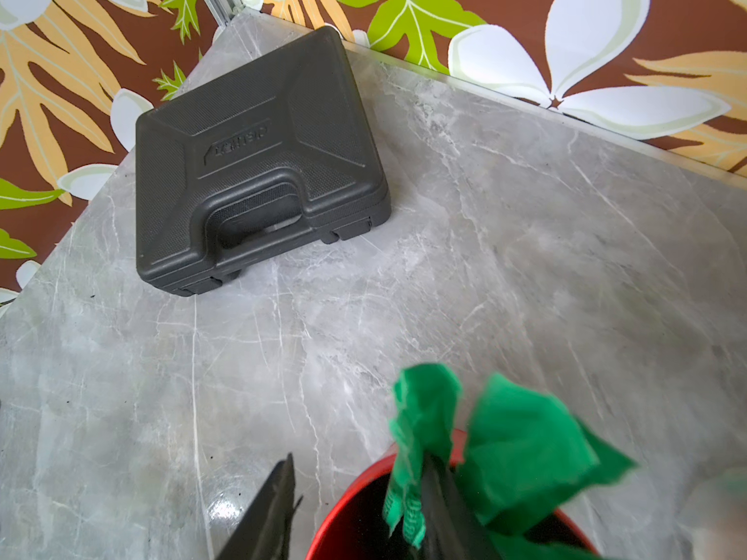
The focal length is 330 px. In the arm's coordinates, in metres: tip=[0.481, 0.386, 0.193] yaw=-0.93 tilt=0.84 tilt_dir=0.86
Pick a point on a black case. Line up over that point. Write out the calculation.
Black case: at (260, 175)
Where the gripper would land: (402, 443)
Error right in the image ≈ -0.105 m
Error up in the image ≈ 0.197 m
Image right, in the arm's axes = (cos(yaw), sin(yaw)) = (cos(-0.93), sin(-0.93)) = (0.598, -0.802)
Image up, in the arm's axes = (-sin(yaw), cos(yaw)) = (0.802, 0.598)
Move = error right × image right + error up × image up = -0.105 × (0.598, -0.802) + 0.197 × (0.802, 0.598) = (0.095, 0.202) m
Goal = tip + move = (0.481, 0.386) + (0.095, 0.202) = (0.576, 0.588) m
Distance to move = √(0.095² + 0.202²) = 0.223 m
Lined up before the move (within 0.02 m)? 0.223 ≥ 0.02, so no
